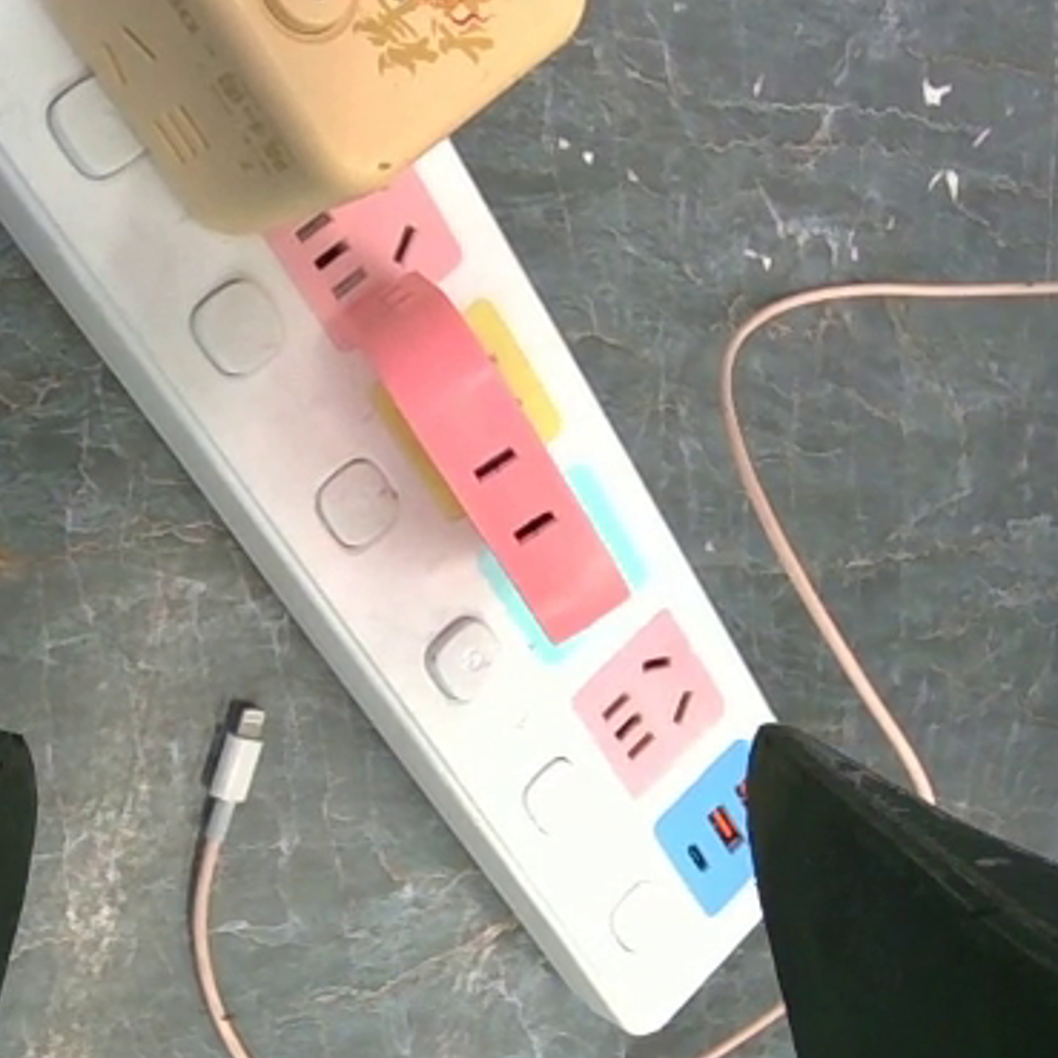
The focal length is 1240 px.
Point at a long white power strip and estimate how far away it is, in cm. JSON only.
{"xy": [572, 744], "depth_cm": 27.9}
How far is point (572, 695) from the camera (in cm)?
27.7
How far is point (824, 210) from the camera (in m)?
0.33
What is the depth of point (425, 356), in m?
0.20
